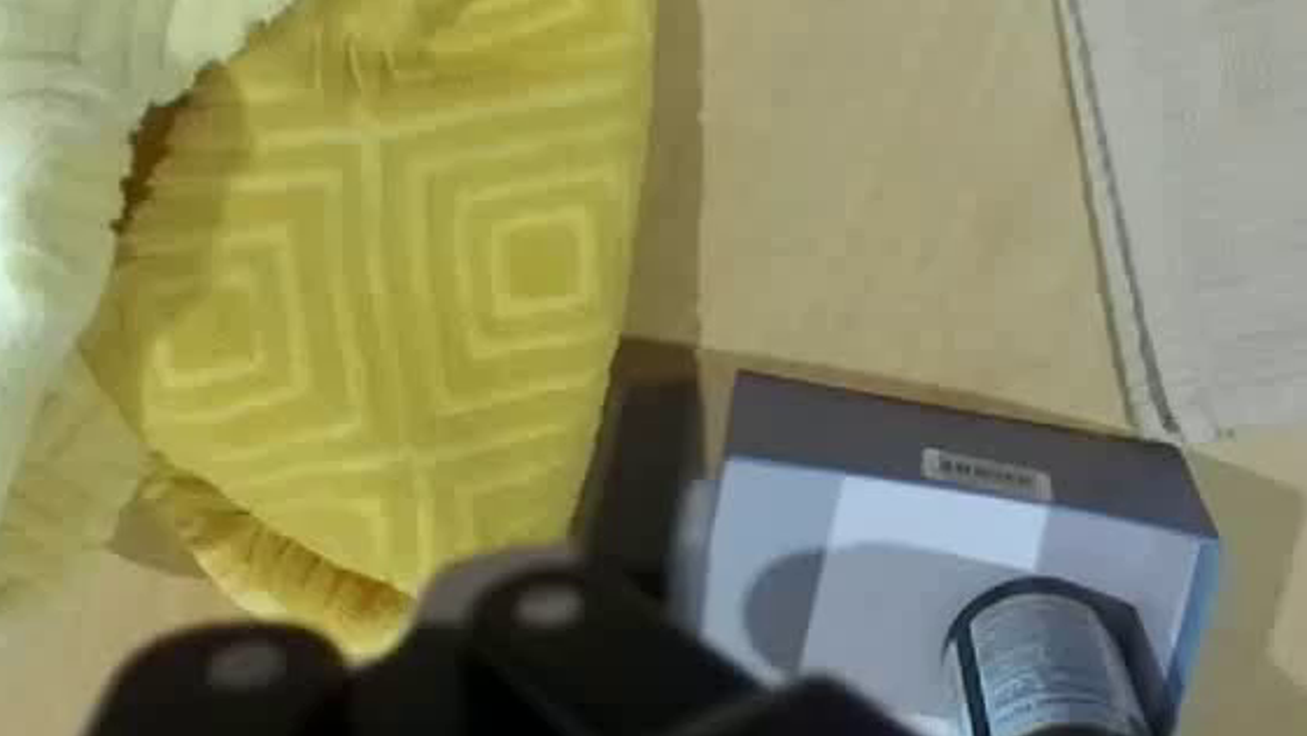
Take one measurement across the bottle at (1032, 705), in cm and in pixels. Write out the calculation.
Physical size ≈ 4.4 cm
Edge pixels: (966, 724), (1131, 677)
Size in pixels = √((1131 - 966)² + (724 - 677)²) = 172 px
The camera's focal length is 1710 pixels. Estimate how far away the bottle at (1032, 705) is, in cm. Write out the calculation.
Distance from the camera = focal length × physical size / size in pixels = 1710 × 4.4 / 172 = 43.7 cm
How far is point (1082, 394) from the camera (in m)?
0.463
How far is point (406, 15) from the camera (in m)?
0.386
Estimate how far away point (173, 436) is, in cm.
39.8
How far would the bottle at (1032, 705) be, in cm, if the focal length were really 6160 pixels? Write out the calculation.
Distance from the camera = focal length × physical size / size in pixels = 6160 × 4.4 / 172 = 157.6 cm
